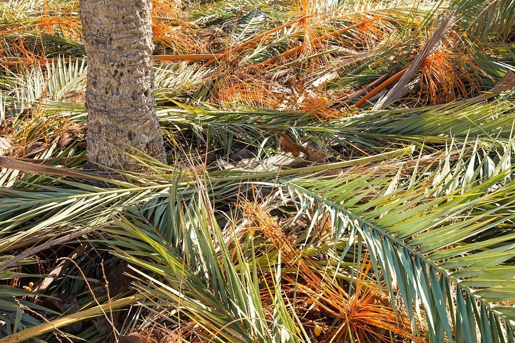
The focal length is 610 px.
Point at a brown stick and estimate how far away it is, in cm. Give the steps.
Location: (317, 40)
Edges: (262, 63), (383, 17)
Size in pixels = √((383 - 262)² + (63 - 17)²) = 129 px
Real size ≈ 95.0 cm
Depth = focal length × real size / size in pixels = 610 × 95.0 / 129 = 449.2 cm
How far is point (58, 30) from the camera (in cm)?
463.2
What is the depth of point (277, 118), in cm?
374.4
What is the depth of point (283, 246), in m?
2.93
